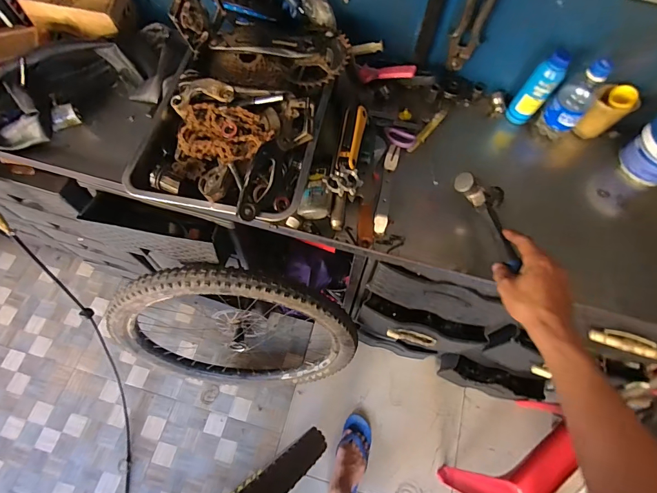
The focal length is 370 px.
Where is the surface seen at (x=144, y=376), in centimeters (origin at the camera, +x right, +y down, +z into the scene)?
(-66.8, 47.1, 133.2)

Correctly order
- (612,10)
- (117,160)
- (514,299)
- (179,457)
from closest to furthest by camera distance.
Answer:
(514,299) → (612,10) → (117,160) → (179,457)

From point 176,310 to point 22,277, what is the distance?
24.99 inches

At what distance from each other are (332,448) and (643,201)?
1.110 meters

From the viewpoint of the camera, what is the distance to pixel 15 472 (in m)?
1.195

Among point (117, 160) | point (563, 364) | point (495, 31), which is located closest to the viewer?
point (563, 364)

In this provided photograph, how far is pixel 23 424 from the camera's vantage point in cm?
124.9

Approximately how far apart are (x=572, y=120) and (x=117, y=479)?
159.7cm

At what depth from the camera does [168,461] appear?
1222 millimetres

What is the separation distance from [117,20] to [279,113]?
0.458 meters

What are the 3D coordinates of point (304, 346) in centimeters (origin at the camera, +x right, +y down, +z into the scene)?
(-9.2, 38.0, 139.1)

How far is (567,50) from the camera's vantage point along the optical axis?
648 millimetres

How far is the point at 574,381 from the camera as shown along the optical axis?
1.295 feet

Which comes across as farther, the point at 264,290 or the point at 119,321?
the point at 119,321

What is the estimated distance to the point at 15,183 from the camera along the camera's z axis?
31.80 inches

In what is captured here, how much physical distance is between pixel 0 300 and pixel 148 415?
2.404ft

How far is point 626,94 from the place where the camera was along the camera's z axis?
0.663m

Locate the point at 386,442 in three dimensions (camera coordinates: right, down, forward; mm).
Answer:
(201, 675, 1267)

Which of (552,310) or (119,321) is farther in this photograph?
(119,321)

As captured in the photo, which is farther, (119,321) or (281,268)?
(281,268)

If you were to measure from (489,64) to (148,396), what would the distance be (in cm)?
142.2

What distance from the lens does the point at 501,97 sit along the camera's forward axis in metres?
0.753

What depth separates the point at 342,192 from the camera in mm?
638
